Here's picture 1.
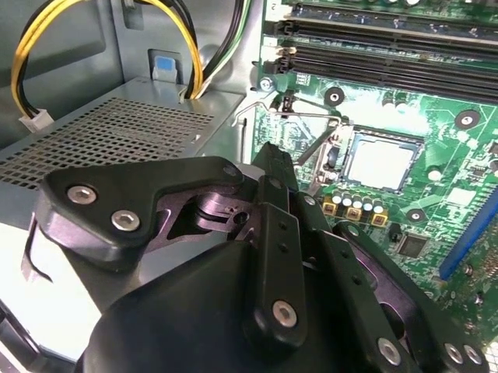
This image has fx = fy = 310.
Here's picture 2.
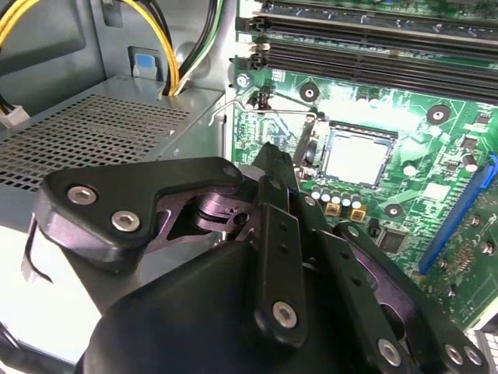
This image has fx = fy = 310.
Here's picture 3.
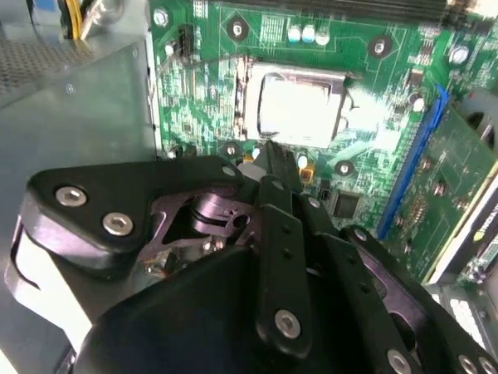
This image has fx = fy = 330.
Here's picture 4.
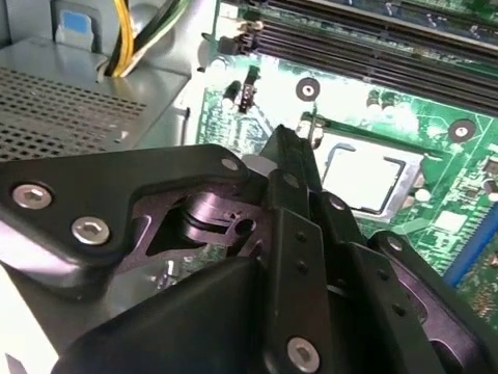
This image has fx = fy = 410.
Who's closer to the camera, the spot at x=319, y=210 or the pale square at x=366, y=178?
The spot at x=319, y=210
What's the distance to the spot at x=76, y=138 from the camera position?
149 mm
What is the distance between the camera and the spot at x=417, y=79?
176 mm
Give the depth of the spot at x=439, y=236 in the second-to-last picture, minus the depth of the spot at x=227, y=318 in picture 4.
77 mm
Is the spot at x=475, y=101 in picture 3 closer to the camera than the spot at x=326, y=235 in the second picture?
No
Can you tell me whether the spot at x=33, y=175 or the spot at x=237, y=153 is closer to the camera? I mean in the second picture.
The spot at x=33, y=175
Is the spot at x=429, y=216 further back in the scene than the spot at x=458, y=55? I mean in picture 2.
Yes
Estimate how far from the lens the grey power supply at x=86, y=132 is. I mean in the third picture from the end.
162 mm
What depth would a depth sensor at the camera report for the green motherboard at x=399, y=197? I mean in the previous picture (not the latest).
204 mm
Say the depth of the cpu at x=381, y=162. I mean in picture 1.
197 mm
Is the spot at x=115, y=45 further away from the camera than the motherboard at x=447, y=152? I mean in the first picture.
Yes
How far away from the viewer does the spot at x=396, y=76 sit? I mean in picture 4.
177 mm
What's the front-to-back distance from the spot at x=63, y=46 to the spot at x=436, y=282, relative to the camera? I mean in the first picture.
71 mm
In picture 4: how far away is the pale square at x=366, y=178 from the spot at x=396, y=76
54 mm
